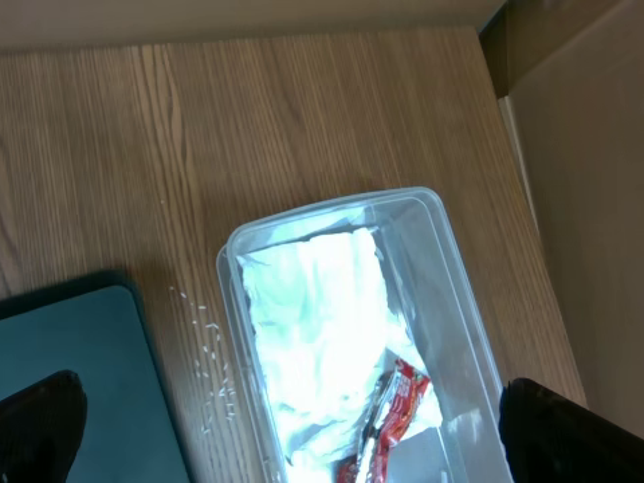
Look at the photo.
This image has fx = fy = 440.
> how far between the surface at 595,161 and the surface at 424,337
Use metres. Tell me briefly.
Roughly 0.262 metres in a straight line.
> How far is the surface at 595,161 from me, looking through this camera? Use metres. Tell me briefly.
Depth: 0.475 metres.
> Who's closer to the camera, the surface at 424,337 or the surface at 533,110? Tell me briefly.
Going with the surface at 424,337.
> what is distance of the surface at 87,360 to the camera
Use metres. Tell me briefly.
0.361 metres or so.
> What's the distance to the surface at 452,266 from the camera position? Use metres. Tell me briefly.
Around 0.372 metres.
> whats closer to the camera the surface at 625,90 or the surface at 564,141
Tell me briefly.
Pretty sure it's the surface at 625,90.
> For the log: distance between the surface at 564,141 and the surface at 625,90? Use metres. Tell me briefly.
Close to 0.083 metres.
